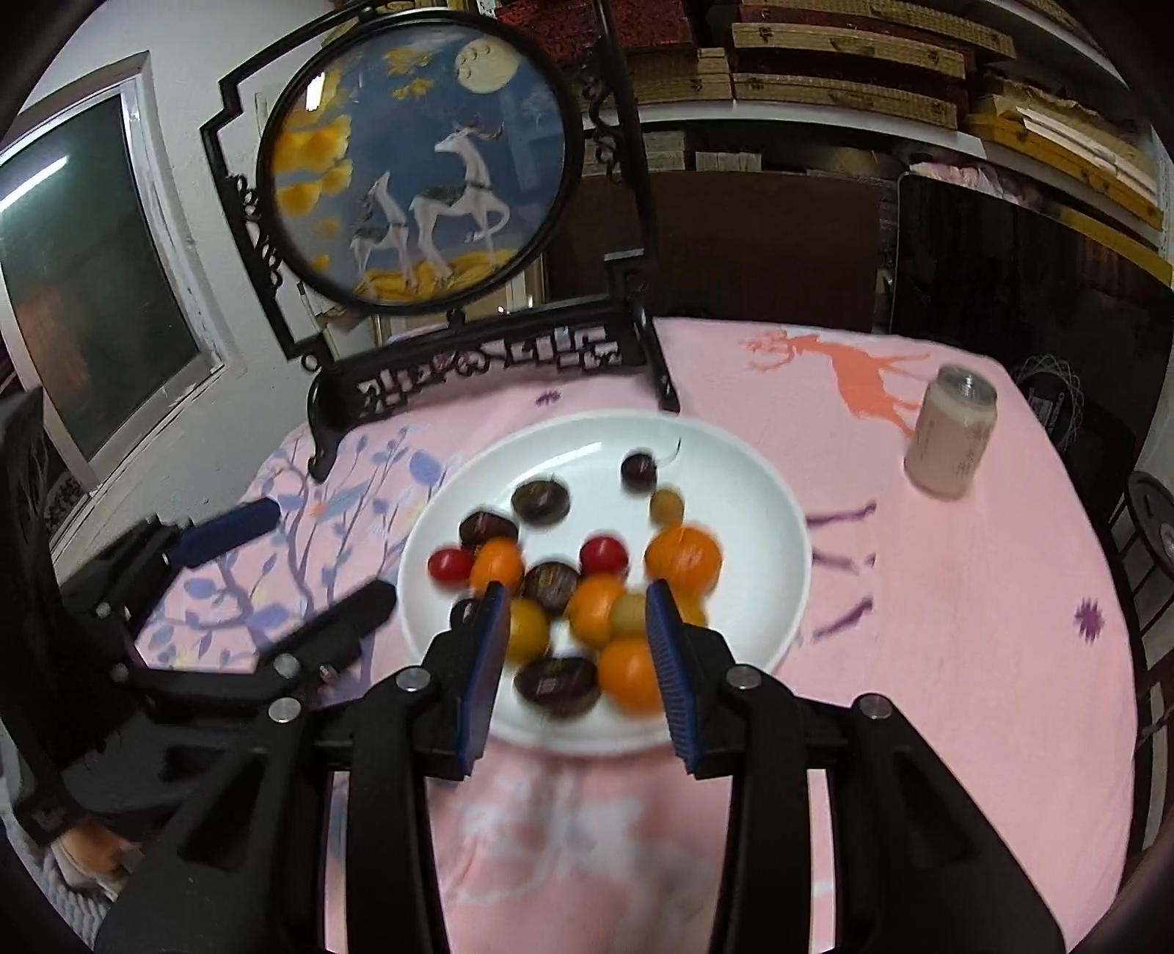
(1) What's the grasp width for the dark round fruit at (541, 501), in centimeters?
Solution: ~4.2 cm
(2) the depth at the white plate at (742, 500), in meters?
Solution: ~0.292 m
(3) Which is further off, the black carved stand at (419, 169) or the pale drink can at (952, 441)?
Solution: the black carved stand
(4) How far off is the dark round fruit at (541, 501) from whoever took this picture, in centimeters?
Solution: ~31.0 cm
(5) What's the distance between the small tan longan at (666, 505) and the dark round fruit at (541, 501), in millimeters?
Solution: ~85 mm
